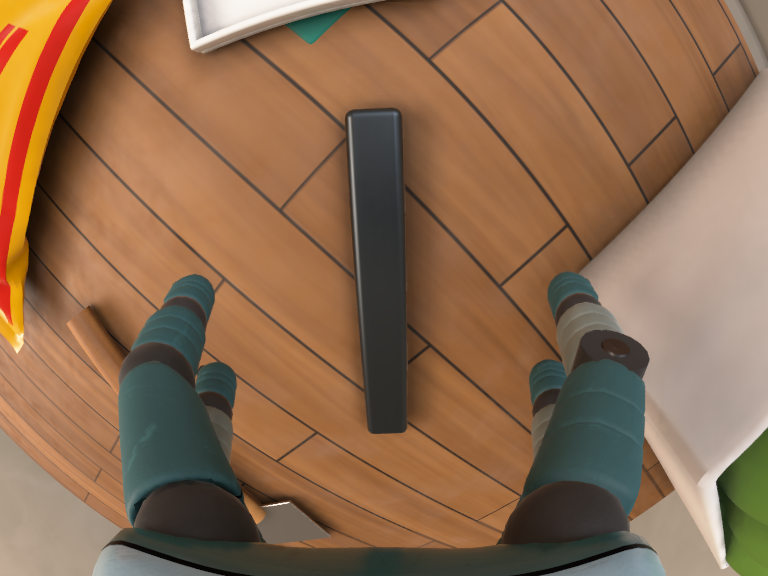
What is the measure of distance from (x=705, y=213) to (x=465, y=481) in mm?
294

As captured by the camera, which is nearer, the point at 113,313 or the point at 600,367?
the point at 600,367

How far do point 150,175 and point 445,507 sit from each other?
0.387m

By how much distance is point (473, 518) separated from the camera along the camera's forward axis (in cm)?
33.5

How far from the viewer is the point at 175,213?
0.202 metres

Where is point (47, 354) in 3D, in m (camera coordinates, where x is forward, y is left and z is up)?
(0.250, 0.338, -0.067)

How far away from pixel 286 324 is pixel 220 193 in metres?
0.094

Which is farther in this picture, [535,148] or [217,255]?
[217,255]

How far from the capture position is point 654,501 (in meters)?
0.364

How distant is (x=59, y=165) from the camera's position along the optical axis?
7.16 inches

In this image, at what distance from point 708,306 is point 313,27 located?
0.243 m

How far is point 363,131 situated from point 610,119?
153 mm

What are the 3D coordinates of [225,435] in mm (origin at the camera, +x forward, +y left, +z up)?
(101, 50, -47)

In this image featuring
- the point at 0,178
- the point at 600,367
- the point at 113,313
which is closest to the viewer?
the point at 600,367

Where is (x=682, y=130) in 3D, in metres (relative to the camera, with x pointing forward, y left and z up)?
(0.176, -0.208, 0.110)

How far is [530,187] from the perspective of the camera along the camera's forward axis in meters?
0.198

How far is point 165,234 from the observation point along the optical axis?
0.207 m

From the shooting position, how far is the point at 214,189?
0.197 metres

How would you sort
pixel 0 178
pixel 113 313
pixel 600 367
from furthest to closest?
pixel 113 313
pixel 0 178
pixel 600 367

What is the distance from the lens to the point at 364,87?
17.6cm

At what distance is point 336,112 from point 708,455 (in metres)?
0.233

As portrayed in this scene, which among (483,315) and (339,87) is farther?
(483,315)

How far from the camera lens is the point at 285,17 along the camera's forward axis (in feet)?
0.480
